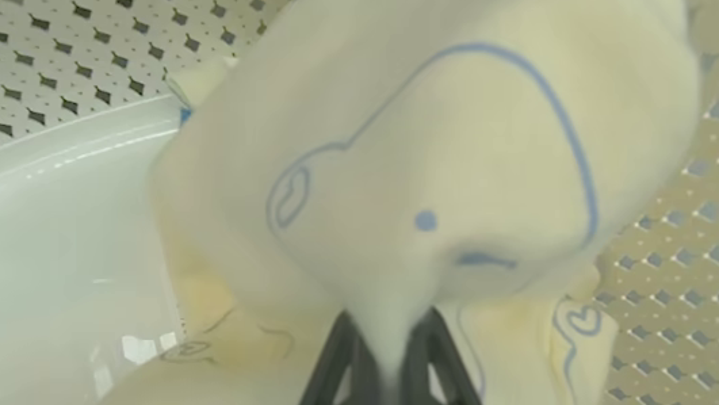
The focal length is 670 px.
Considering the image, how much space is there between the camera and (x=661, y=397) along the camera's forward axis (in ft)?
0.676

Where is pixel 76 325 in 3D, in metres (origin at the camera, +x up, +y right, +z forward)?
(-0.050, -0.114, 0.275)

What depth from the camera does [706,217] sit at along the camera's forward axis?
7.13 inches

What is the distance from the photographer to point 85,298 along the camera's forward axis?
0.276 metres

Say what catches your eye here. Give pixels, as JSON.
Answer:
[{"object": "pale yellow garment", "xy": [451, 121]}]

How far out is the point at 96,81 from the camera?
23.4 cm

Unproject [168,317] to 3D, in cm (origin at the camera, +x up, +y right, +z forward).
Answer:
(-4.7, -7.7, 27.5)

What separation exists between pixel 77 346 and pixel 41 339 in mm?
15

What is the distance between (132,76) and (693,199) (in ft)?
0.616

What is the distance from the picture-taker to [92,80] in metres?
0.233

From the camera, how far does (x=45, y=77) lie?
222 millimetres

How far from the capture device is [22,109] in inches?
9.25

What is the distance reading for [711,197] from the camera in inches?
7.00
